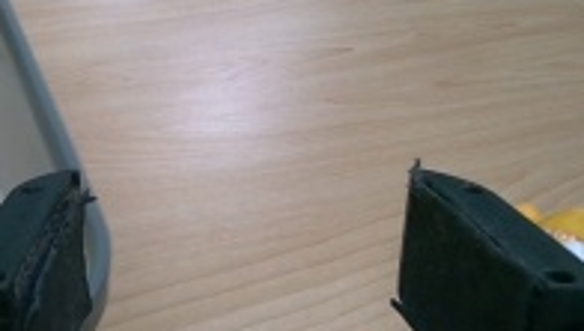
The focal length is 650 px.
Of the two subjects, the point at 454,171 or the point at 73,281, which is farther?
the point at 454,171

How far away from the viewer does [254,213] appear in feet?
1.070

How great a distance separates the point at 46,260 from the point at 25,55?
173mm

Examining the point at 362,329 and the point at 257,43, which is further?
the point at 257,43

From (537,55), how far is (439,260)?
488 mm

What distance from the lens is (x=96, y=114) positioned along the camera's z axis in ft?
1.152

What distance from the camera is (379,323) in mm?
294

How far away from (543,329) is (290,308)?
0.718ft

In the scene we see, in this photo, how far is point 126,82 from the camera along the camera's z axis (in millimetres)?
382

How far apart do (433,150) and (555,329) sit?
339 mm

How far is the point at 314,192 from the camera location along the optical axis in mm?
350

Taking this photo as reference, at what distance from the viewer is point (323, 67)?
0.449m

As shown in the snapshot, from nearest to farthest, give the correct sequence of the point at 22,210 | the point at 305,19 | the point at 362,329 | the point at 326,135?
1. the point at 22,210
2. the point at 362,329
3. the point at 326,135
4. the point at 305,19

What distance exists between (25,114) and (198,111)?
0.163 metres

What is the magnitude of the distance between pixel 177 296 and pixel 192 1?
270 millimetres

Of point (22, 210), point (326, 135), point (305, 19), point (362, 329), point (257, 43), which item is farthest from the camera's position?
point (305, 19)

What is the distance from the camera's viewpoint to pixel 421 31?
1.724 ft

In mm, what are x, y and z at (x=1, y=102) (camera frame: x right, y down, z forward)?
(-123, -27, 260)

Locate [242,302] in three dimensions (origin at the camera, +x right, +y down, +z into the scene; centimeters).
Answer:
(-2.2, 6.0, 28.2)

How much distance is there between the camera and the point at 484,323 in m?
0.083

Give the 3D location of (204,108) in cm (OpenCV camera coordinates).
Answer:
(-5.3, -3.3, 38.1)

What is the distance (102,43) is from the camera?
407 millimetres

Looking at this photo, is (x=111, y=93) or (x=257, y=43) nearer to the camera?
(x=111, y=93)
